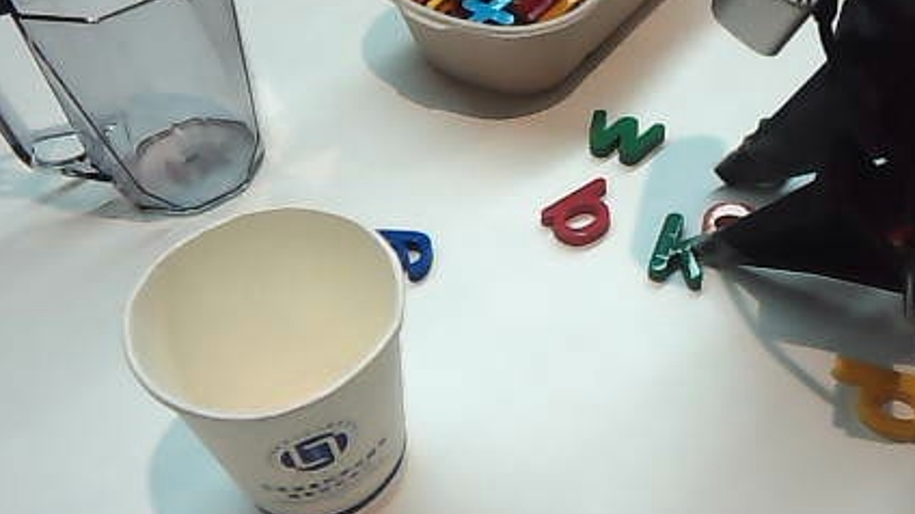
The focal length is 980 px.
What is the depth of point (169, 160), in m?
0.390
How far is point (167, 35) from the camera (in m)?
0.346
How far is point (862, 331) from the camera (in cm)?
34.4
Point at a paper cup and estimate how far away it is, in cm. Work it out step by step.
Location: (275, 363)
Opposite edges: (193, 239), (405, 463)
Size in the image = sqrt((405 - 193)**2 + (463 - 239)**2) = 308 px
True size ~ 9.6 cm
Depth = focal length * true size / size in the image = 980 * 9.6 / 308 = 30.5 cm
